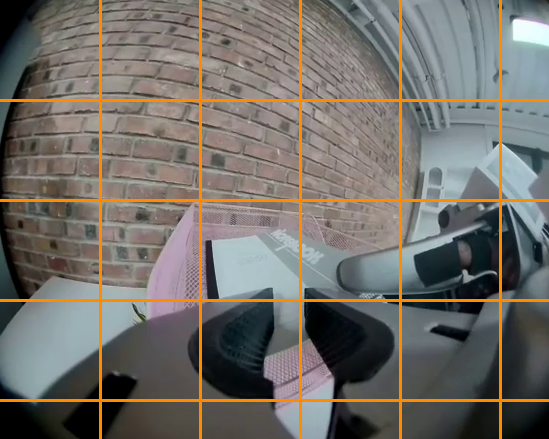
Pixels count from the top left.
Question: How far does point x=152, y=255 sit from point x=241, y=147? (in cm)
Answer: approximately 40.7 centimetres

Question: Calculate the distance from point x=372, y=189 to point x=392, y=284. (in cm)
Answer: approximately 96.7 centimetres

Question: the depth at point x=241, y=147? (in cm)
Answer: approximately 40.9 centimetres

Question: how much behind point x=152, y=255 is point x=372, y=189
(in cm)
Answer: approximately 47.0 centimetres

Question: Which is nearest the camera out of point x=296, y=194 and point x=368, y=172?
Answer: point x=296, y=194

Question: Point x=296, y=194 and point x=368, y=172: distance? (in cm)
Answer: approximately 56.3 centimetres

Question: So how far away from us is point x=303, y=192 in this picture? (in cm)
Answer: approximately 55.6 centimetres

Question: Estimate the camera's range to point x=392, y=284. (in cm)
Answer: approximately 6.9 centimetres

